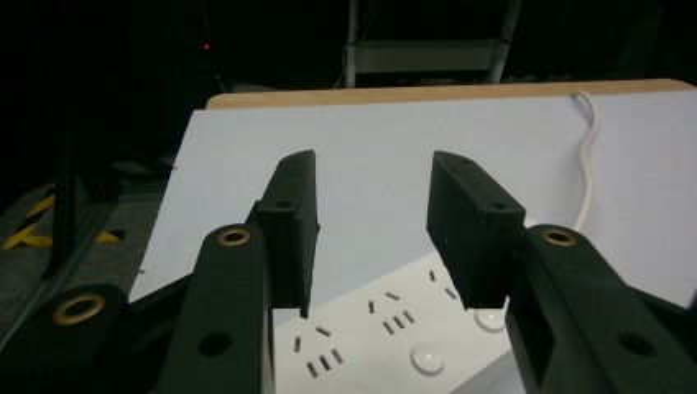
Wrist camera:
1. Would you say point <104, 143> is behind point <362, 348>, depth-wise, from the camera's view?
yes
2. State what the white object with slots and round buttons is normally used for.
It is normally used to plug in and power several electrical devices.
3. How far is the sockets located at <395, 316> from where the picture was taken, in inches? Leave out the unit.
7.1
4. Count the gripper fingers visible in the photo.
There are two gripper fingers.
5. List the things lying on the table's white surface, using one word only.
Extension
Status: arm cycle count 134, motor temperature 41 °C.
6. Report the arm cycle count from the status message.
134 cycles
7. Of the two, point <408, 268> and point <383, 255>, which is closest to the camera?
point <408, 268>
